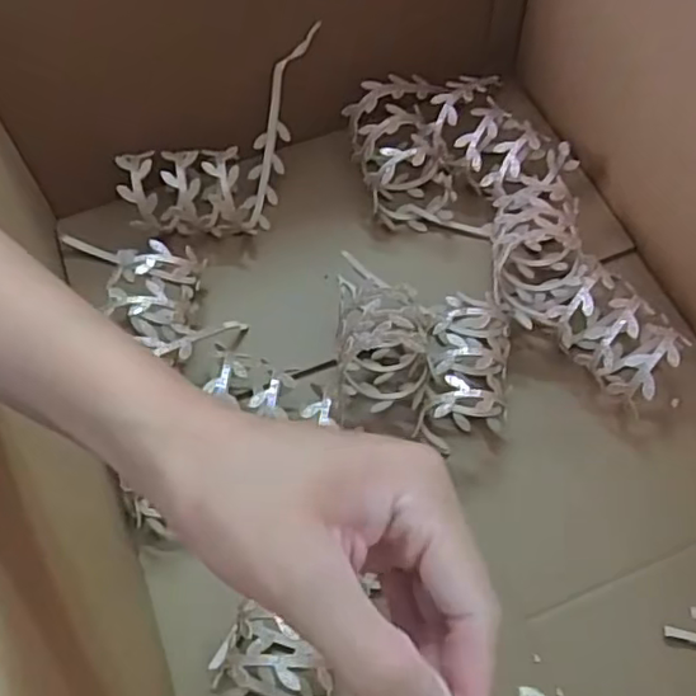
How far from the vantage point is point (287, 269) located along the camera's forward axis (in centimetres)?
69.0

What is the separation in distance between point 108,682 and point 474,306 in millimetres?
367

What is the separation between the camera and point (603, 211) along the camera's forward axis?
0.711 meters

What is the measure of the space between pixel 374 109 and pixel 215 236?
191 mm

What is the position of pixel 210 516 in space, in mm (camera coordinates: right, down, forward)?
(-38, 46, 203)

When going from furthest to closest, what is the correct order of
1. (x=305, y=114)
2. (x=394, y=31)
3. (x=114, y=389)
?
(x=305, y=114) > (x=394, y=31) > (x=114, y=389)

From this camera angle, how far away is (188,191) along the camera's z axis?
65.4 centimetres

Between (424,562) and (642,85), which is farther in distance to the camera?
(642,85)

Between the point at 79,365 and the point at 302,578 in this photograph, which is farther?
the point at 79,365

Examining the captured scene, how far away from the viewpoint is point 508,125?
2.294 feet

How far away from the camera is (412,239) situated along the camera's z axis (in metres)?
0.700

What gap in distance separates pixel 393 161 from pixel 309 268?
123 mm

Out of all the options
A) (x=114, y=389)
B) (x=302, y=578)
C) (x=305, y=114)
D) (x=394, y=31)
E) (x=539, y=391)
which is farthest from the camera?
(x=305, y=114)

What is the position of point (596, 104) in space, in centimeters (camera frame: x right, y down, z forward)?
(24.3, -23.8, 72.2)

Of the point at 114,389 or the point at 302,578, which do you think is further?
the point at 114,389

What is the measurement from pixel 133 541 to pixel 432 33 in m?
0.640

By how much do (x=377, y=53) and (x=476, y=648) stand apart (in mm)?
838

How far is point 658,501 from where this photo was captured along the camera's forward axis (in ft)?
1.918

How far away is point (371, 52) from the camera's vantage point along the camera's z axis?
0.910 metres

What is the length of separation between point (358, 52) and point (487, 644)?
0.843 meters

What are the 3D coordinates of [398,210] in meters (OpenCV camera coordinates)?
(0.048, -0.131, 0.704)

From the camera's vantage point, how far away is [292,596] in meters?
0.186

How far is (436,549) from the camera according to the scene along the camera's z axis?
19.6 centimetres
